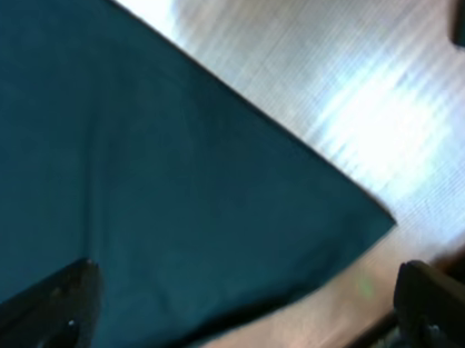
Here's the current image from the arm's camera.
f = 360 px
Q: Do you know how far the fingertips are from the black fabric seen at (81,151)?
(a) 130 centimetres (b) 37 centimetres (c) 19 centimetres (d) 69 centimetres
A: c
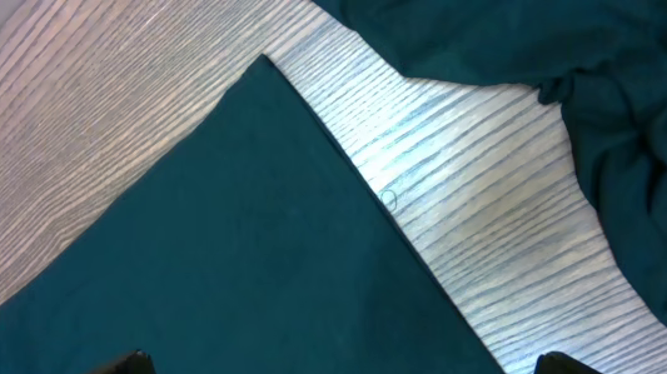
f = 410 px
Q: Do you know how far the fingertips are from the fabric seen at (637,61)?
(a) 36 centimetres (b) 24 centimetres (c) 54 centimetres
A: b
